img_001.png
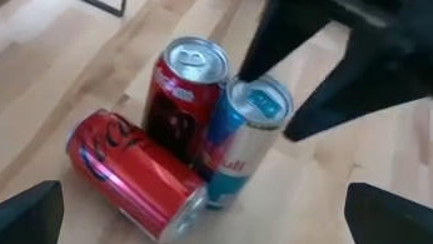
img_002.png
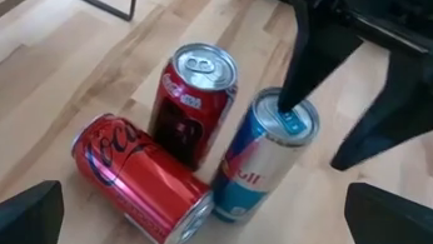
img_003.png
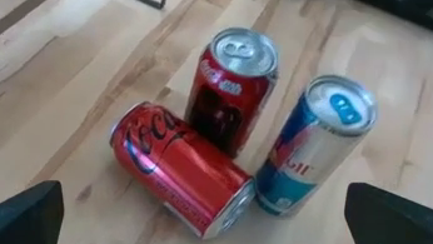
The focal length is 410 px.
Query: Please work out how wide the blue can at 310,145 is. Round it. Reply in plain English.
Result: The blue can at 310,145 measures 2 inches across.
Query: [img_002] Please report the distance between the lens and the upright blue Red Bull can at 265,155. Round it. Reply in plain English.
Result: The estimated depth of the upright blue Red Bull can at 265,155 from the camera is 12 inches.
